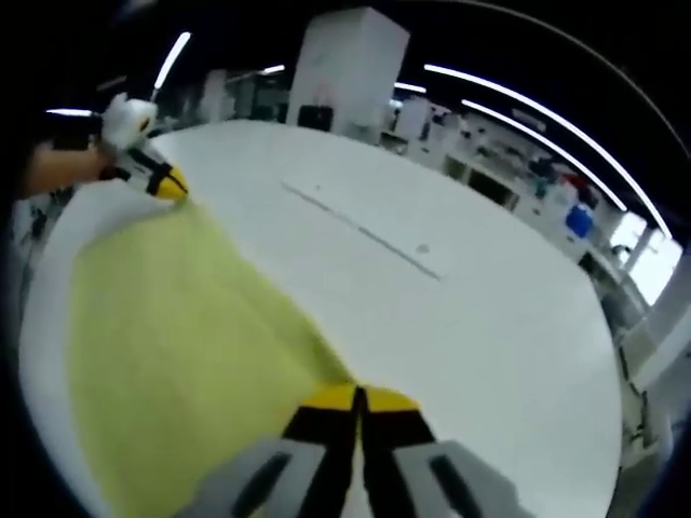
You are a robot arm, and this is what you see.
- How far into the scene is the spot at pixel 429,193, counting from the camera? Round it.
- 16 inches.
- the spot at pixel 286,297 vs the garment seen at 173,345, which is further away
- The spot at pixel 286,297.
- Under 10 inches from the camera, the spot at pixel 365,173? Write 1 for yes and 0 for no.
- 0
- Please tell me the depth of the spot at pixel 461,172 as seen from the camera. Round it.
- 86 inches.
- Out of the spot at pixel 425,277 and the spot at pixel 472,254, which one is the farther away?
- The spot at pixel 472,254.
